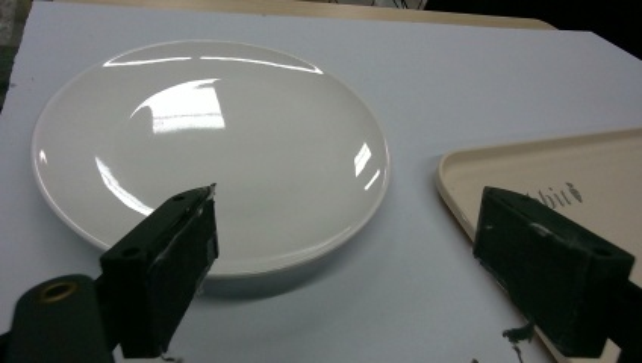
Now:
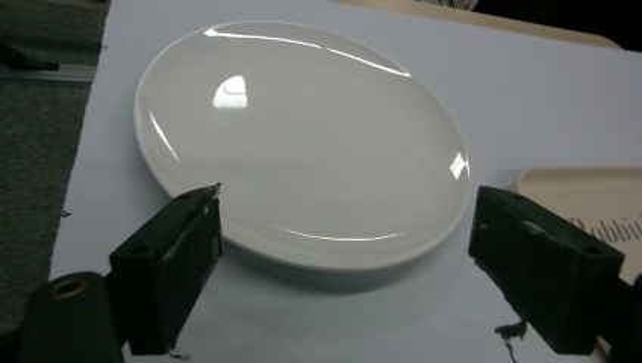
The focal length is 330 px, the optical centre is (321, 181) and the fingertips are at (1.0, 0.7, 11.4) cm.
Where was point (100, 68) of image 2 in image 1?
[6, 107]
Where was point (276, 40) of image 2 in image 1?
[189, 59]
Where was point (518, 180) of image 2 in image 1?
[440, 164]
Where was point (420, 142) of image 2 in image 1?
[341, 139]
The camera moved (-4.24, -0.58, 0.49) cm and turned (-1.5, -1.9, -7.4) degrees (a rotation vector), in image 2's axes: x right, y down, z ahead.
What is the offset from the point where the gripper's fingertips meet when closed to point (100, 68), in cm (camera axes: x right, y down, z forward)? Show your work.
In image 1: (6, 107)
Lens distortion: small
Without the rotation = (6, 107) rotated by (1.5, 1.9, 7.4) degrees = (36, 62)
Shift in x = 36 − 100 = -64 px
Pixels from centre = 36 − 321 = -285 px
Depth = (focal length × move right − pixels from centre × move ahead) ÷ shift = (330 × (-4.24) − (-285) × 0.49) ÷ (-64) = (-1399.2 − (-139.65)) ÷ (-64) = -1259.55 ÷ (-64) = 19.7 cm
Right of the camera = (x − centre x) × depth ÷ focal length = (100 − 321) × 19.7 ÷ 330 = -13.2 cm
Down from the camera = (y − centre y) × depth ÷ focal length = (68 − 181) × 19.7 ÷ 330 = -6.7 cm
From the fingertips = (right, down, depth) − fingertips = (-13.2, -6.7, 19.7) − (1.0, 0.7, 11.4) = (-14.2, -7.4, 8.3) cm
Between the fingers? no
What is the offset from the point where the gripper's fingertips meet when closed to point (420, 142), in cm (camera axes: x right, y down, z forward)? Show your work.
In image 1: (341, 139)
Lens distortion: small
Without the rotation = (341, 139) rotated by (1.5, 1.9, 7.4) degrees = (358, 134)
Shift in x = 358 − 420 = -62 px
Pixels from centre = 358 − 321 = 37 px
Depth = (focal length × move right − pixels from centre × move ahead) ÷ shift = (330 × (-4.24) − 37 × 0.49) ÷ (-62) = (-1399.2 − 18.13) ÷ (-62) = -1417.33 ÷ (-62) = 22.9 cm
Right of the camera = (x − centre x) × depth ÷ focal length = (420 − 321) × 22.9 ÷ 330 = 6.9 cm
Down from the camera = (y − centre y) × depth ÷ focal length = (142 − 181) × 22.9 ÷ 330 = -2.7 cm
From the fingertips = (right, down, depth) − fingertips = (6.9, -2.7, 22.9) − (1.0, 0.7, 11.4) = (5.9, -3.4, 11.5) cm
Between the fingers? no
